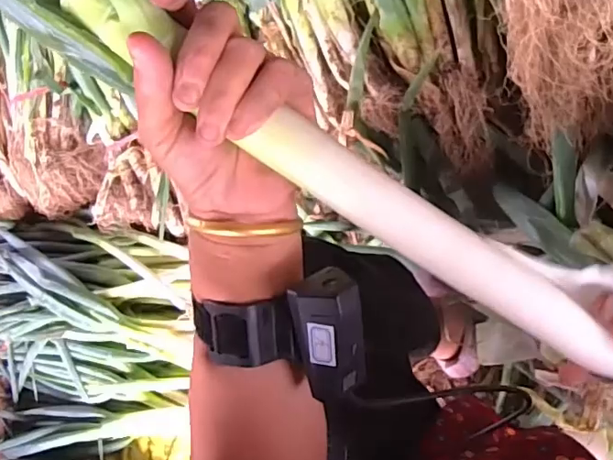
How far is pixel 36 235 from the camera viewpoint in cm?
121.8

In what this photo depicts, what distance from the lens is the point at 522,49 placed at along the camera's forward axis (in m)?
0.604

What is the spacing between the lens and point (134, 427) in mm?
1082

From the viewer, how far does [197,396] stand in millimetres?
320

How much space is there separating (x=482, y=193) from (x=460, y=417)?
35.4cm

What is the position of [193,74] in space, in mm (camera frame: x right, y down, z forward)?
(-51, -66, 233)

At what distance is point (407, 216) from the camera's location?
25.2 cm

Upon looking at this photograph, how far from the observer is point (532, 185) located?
0.767 metres

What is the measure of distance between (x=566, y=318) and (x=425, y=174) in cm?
57.9

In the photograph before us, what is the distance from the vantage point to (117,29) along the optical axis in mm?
243

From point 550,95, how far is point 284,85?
1.664 feet

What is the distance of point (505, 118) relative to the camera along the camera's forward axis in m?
0.766

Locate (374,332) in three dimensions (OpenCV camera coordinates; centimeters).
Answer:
(5.9, 9.1, 49.1)

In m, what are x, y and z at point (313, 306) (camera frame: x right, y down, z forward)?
(0.003, 0.038, 0.282)

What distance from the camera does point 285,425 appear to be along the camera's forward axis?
0.312 meters
